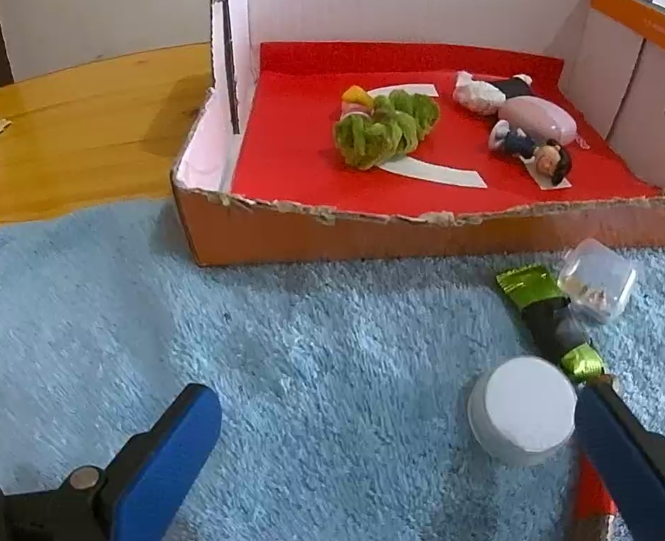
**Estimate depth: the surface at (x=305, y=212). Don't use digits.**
One hundred forty-six millimetres.

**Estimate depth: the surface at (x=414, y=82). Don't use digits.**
Three hundred eight millimetres.

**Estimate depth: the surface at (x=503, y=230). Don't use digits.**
One hundred sixty-three millimetres.

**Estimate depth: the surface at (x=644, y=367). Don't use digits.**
One hundred forty-seven millimetres.

